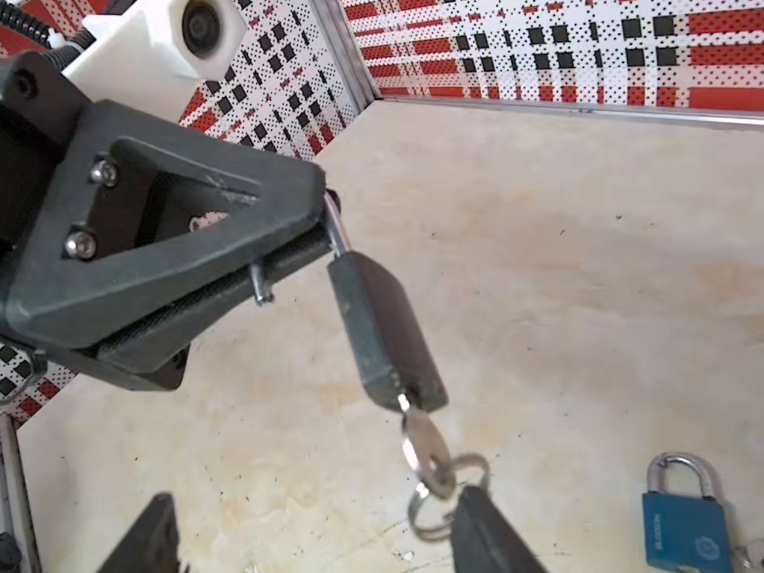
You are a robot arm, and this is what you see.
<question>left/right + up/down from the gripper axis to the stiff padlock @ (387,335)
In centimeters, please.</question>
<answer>1.7 to the right; 2.7 up</answer>
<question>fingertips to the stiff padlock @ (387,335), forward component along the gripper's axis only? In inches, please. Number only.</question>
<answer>0.7</answer>
